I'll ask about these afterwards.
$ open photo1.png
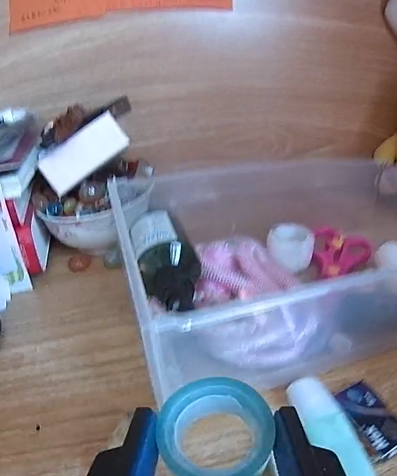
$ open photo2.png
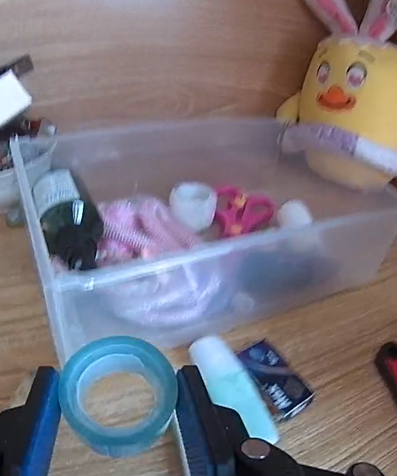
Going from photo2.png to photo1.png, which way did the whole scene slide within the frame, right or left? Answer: right
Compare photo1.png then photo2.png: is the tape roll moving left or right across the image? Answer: left
